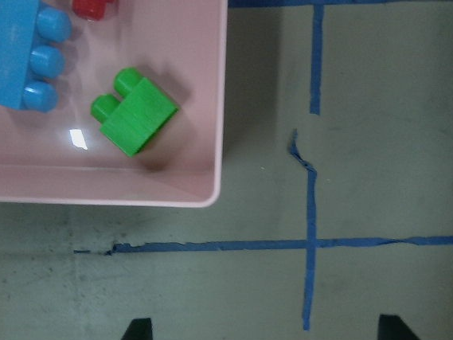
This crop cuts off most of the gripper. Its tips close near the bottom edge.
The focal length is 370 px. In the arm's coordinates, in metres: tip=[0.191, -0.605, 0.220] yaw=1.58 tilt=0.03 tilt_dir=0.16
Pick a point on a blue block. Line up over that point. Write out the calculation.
Blue block: pixel (21, 57)
Spot straight below the gripper: (246, 216)
Gap right in the image: about -0.190 m
Gap up in the image: about 0.152 m
Image right, in the arm's axes = (cos(yaw), sin(yaw)) = (cos(1.58), sin(1.58)) = (-0.009, 1.000)
Image up, in the arm's axes = (-sin(yaw), cos(yaw)) = (-1.000, -0.009)
Move = gap right * image right + gap up * image up = -0.190 * (-0.009, 1.000) + 0.152 * (-1.000, -0.009) = (-0.150, -0.191) m
Goal = tip + move = (0.191, -0.605) + (-0.150, -0.191) = (0.041, -0.796) m
Distance to move = sqrt((-0.150)^2 + (-0.191)^2) = 0.243 m
Lined up to begin with (within 0.02 m)? 0.243 >= 0.02, so no
